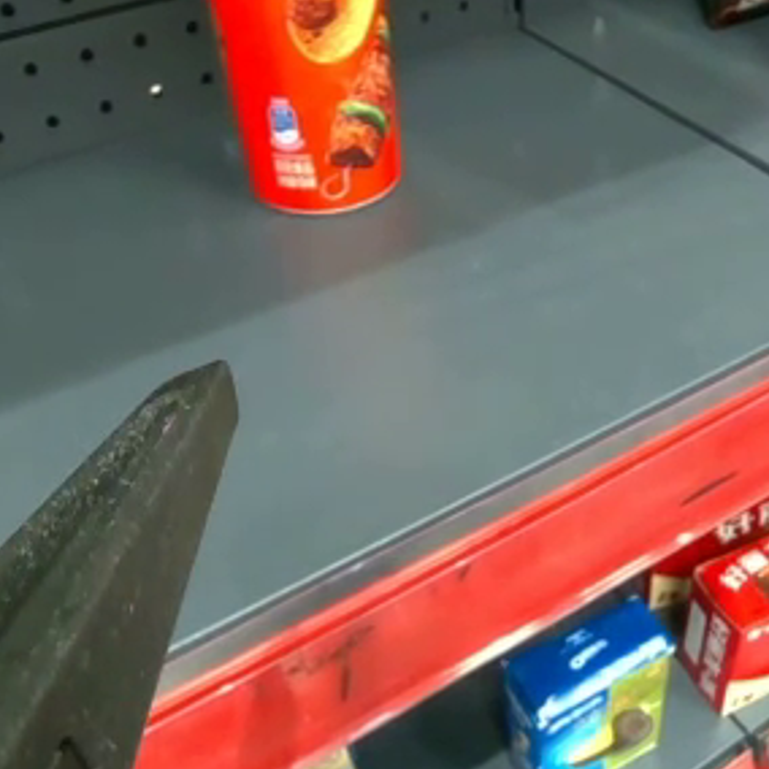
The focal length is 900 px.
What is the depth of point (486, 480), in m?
0.265
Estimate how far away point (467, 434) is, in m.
0.279
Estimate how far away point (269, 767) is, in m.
0.241
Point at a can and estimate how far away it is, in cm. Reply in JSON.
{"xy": [301, 6], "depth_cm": 30.1}
